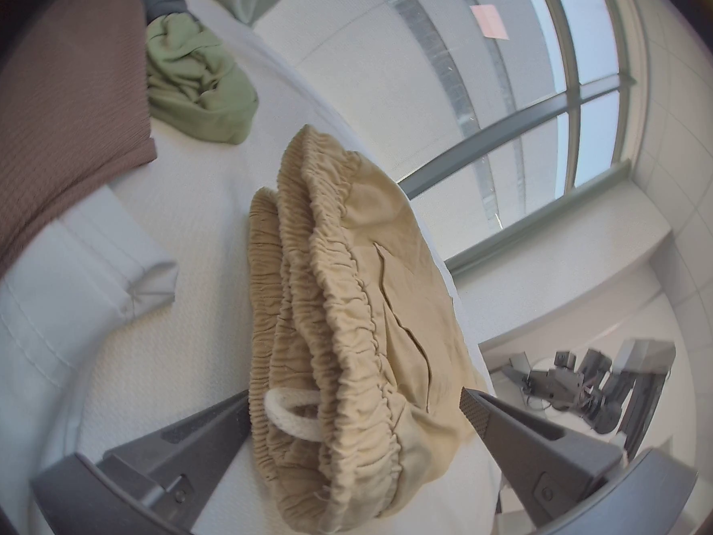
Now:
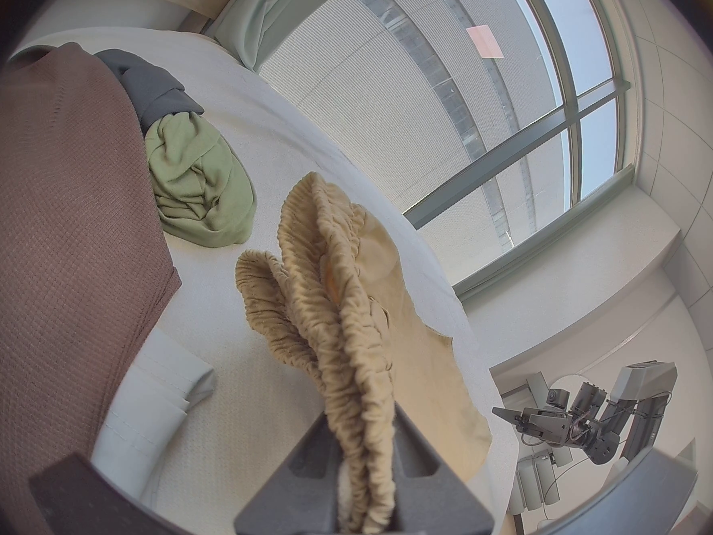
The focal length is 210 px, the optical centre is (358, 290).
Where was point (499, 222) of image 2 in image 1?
[488, 204]
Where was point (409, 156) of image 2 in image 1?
[403, 127]
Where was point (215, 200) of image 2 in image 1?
[213, 84]
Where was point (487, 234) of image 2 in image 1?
[476, 213]
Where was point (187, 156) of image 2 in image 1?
[188, 44]
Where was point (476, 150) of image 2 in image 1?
[471, 130]
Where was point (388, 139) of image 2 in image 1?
[382, 109]
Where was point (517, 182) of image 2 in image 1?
[509, 165]
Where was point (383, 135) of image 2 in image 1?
[377, 104]
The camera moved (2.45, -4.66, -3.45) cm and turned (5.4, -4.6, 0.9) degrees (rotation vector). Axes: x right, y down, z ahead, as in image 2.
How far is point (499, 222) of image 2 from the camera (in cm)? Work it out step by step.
In image 1: (488, 204)
Lens distortion: too large to triangulate
Depth ≈ 154.6 cm
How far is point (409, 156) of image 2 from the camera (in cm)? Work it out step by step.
In image 1: (403, 127)
Lens distortion: too large to triangulate
Depth ≈ 112.0 cm
